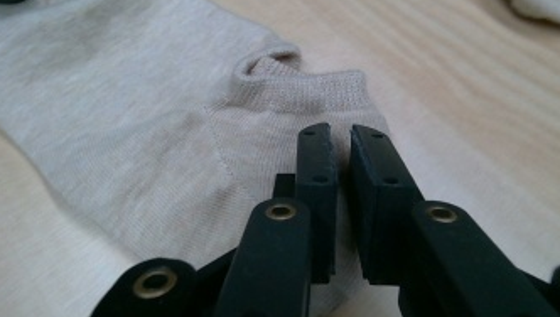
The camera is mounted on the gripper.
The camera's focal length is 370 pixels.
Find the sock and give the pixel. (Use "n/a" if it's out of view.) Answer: (122, 68)
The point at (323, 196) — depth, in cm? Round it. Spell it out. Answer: seven centimetres
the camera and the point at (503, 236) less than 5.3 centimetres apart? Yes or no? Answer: no
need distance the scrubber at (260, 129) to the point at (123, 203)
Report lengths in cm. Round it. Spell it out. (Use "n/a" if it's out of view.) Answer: n/a
